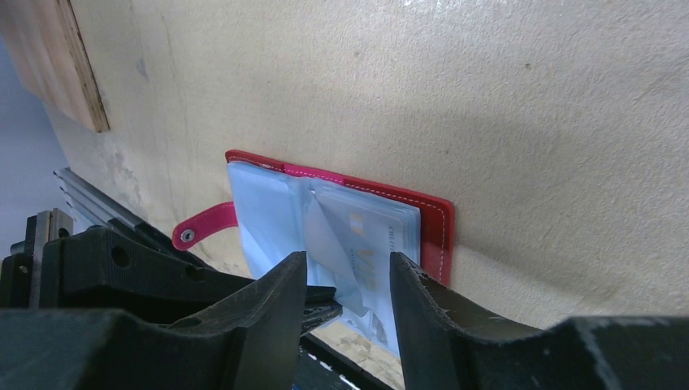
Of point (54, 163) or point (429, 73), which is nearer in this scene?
point (429, 73)

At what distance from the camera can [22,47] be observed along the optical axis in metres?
0.40

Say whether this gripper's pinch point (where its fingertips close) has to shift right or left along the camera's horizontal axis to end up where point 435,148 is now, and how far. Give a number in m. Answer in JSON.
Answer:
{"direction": "right", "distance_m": 0.037}

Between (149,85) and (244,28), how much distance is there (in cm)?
13.6

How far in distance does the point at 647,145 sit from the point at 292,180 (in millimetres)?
152

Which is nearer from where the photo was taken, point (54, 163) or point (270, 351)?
point (270, 351)

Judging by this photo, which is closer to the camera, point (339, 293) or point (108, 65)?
point (339, 293)

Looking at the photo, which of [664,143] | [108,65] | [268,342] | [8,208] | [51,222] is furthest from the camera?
[8,208]

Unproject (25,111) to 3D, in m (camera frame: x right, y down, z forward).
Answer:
(-0.481, -0.130, 0.516)

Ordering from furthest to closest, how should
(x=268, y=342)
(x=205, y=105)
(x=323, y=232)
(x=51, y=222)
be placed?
(x=205, y=105) → (x=323, y=232) → (x=51, y=222) → (x=268, y=342)

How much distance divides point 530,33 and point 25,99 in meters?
0.67

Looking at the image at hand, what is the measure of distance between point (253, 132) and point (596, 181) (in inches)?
6.91

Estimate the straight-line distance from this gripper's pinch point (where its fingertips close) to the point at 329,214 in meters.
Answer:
0.04

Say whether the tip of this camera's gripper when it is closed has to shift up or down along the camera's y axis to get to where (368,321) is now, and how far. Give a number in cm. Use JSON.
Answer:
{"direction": "down", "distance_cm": 4.2}

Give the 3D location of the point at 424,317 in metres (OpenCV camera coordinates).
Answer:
(0.016, 0.026, 0.079)

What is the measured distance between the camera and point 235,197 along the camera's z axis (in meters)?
0.23

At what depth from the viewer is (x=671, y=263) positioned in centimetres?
10.9

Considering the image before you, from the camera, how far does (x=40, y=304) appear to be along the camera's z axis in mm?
101

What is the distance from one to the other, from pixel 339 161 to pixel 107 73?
0.27 meters

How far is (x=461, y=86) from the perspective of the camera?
0.421 feet

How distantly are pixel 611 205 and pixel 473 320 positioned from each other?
7.4 cm

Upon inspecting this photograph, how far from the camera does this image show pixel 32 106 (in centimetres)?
51.9

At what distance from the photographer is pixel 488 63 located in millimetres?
119

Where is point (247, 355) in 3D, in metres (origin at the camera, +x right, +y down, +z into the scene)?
(-0.018, 0.027, 0.061)

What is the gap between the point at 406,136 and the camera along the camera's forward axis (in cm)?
15.1

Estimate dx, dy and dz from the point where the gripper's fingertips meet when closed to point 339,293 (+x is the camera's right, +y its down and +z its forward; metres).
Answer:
(-0.005, 0.025, 0.046)

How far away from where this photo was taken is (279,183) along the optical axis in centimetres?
19.9
